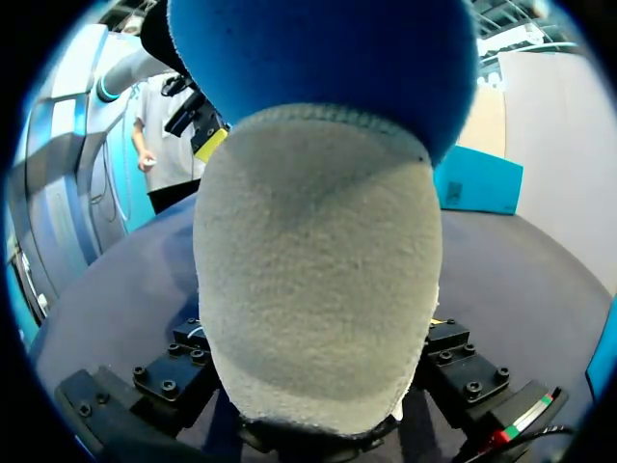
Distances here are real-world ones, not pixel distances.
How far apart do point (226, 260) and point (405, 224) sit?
43 mm

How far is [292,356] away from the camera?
42 millimetres

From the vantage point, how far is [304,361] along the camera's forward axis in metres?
0.042

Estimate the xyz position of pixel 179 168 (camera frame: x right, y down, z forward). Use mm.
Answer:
(-713, -345, 791)

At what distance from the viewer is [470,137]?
1.699 meters

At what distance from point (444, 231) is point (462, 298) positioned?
154 millimetres

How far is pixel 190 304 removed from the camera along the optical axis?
0.145 metres

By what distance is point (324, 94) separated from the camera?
40 millimetres

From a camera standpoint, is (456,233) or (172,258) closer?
(172,258)

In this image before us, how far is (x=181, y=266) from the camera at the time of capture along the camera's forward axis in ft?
0.640

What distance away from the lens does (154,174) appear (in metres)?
0.734

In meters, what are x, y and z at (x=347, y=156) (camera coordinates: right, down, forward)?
(0.005, -0.017, 0.041)

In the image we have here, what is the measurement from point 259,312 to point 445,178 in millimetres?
420

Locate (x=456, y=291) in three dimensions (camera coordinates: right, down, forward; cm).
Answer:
(12.7, 5.2, 15.7)

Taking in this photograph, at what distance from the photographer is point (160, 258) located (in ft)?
0.683

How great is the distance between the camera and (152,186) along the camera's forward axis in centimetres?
74.4

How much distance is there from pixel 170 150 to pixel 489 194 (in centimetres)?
126.1

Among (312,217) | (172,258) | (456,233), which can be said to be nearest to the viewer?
(312,217)

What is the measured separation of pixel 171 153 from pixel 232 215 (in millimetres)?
1095

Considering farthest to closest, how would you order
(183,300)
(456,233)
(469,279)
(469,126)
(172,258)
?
(469,126) > (456,233) > (172,258) > (469,279) > (183,300)

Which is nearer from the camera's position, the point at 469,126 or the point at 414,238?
the point at 414,238
